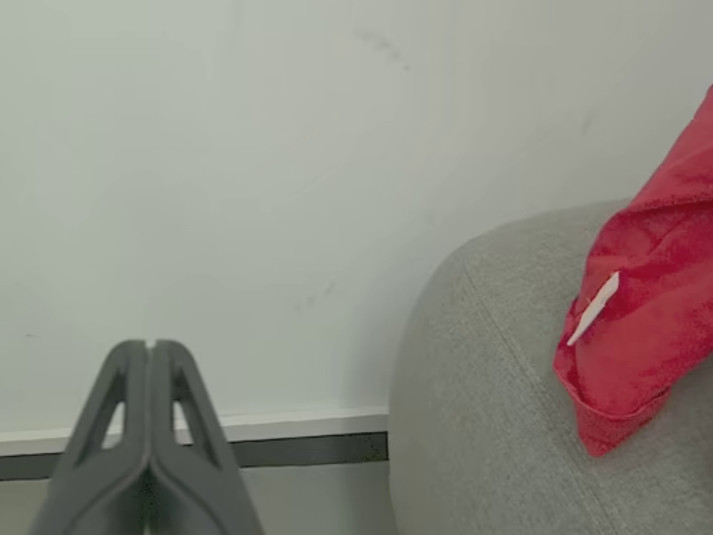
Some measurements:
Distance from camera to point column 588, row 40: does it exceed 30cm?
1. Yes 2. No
1. Yes

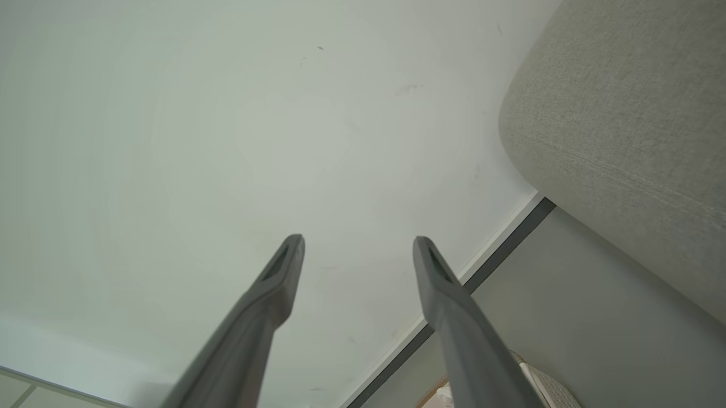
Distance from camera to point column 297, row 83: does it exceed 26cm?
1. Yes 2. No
1. Yes

